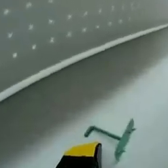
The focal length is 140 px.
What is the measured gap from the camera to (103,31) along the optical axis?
225mm

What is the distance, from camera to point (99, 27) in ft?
0.701

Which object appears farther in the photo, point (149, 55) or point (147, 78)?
point (149, 55)

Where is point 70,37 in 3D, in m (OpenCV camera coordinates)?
(-0.022, -0.062, 0.195)

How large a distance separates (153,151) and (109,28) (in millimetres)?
196

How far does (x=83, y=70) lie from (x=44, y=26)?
0.281 ft

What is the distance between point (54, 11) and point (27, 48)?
0.053 meters

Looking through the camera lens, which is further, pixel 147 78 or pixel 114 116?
pixel 147 78

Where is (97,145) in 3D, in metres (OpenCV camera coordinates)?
(0.007, 0.046, 0.102)

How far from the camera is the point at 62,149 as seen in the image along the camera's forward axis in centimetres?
13.6

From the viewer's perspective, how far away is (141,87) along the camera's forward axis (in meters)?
0.189

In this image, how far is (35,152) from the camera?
0.133m

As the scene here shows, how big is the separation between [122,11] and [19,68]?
0.182 m

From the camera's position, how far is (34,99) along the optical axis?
0.178 m

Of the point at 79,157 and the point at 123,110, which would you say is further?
the point at 123,110

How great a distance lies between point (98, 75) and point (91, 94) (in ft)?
0.114

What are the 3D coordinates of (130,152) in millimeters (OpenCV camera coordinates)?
(41, 70, 130)

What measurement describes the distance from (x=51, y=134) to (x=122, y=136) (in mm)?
74

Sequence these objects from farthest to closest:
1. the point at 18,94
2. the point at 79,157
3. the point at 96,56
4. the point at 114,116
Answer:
the point at 96,56
the point at 18,94
the point at 114,116
the point at 79,157

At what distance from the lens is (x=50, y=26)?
165 mm

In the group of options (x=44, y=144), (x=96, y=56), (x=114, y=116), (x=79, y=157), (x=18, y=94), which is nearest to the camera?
(x=79, y=157)

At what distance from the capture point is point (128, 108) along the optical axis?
0.166 metres

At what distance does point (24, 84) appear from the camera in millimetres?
189
